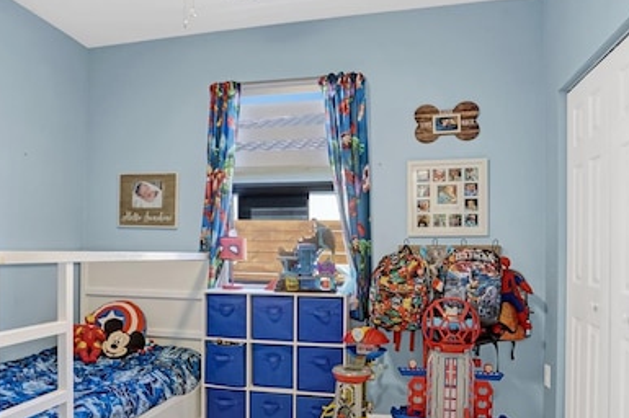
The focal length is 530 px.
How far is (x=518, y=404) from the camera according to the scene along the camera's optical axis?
125 inches

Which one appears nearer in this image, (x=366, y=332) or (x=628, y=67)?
(x=628, y=67)

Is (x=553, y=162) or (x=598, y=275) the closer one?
(x=598, y=275)

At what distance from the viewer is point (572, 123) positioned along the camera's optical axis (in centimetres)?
287

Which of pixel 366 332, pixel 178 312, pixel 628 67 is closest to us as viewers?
pixel 628 67

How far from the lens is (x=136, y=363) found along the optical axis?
2878mm

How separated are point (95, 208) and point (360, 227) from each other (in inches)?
77.0

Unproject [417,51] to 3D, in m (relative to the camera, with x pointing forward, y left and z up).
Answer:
(3.42, -0.61, 0.96)

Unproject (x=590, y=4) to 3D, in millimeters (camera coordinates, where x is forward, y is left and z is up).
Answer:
(2506, -1166, 872)

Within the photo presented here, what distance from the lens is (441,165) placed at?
332cm

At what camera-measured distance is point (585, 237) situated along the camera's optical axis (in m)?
2.62

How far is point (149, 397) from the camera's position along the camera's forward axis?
2.51 meters

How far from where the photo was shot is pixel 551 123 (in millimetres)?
3133

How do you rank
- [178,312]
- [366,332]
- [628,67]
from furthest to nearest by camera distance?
[178,312]
[366,332]
[628,67]

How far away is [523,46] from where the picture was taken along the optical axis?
3339mm

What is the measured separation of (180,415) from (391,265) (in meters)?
1.51

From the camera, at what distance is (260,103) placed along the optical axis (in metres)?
3.71

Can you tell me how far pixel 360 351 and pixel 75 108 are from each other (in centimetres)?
260

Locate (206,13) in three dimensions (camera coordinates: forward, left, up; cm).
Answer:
(334, 69, 122)

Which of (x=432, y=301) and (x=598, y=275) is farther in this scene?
(x=432, y=301)

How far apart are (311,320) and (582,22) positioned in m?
1.96

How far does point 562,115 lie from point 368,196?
1.10m

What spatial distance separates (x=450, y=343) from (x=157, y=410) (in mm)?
1544
